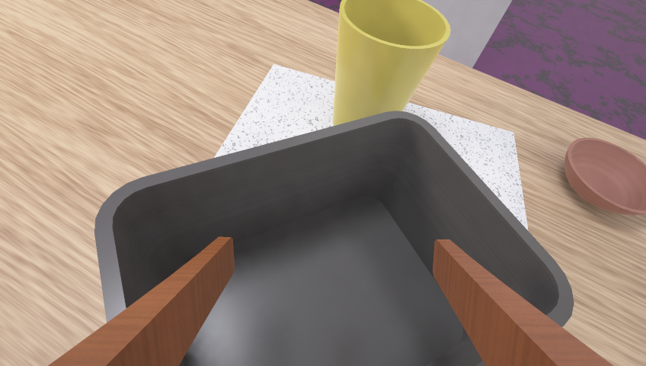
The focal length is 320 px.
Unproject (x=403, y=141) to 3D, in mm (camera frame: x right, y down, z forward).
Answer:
(49, -25, 194)

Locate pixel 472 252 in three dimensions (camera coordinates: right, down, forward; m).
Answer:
(0.082, 0.038, 0.174)

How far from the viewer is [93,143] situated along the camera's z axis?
243 millimetres

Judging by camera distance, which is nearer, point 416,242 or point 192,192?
point 192,192

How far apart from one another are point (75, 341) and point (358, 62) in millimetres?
230

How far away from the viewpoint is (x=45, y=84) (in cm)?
27.2

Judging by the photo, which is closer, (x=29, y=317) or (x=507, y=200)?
(x=29, y=317)

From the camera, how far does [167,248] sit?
0.175 metres

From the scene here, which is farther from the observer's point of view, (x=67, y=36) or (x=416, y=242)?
(x=67, y=36)

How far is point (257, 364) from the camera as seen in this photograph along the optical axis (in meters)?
0.171

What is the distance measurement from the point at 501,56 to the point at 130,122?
243.0cm

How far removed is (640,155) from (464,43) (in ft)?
5.222

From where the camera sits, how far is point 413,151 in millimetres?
193

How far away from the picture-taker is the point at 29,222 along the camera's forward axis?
0.663 ft

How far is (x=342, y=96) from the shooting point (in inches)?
9.80

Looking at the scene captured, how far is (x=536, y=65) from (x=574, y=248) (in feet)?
7.812

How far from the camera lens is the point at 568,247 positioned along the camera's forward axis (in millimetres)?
248
